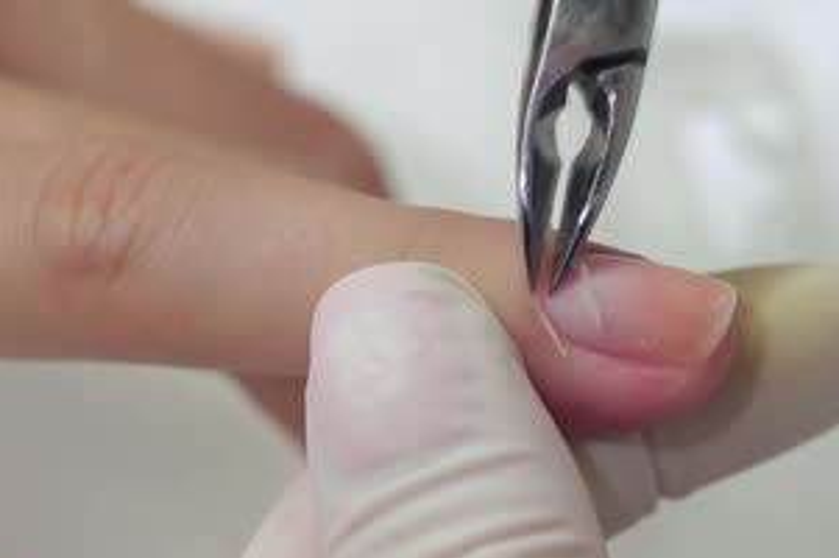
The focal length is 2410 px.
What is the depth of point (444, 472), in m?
0.148
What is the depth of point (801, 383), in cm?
16.4
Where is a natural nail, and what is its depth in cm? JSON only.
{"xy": [642, 311], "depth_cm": 15.6}
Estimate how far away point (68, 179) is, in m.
0.182
